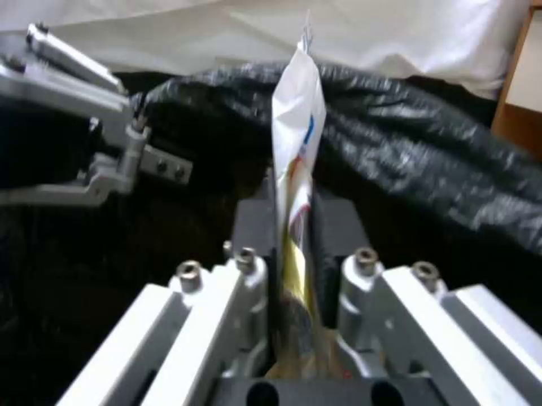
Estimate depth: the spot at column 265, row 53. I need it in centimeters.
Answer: 45 cm
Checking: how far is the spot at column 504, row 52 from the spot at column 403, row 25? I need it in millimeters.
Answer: 244 mm
